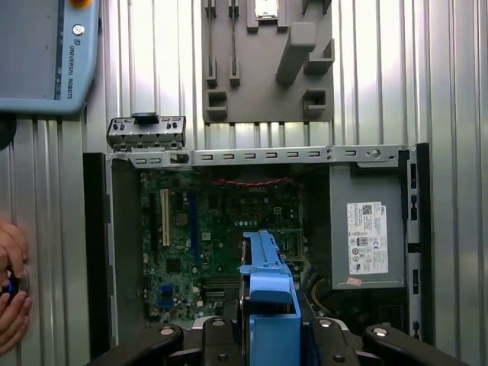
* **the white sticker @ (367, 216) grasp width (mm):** 41
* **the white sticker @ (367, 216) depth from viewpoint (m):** 0.325
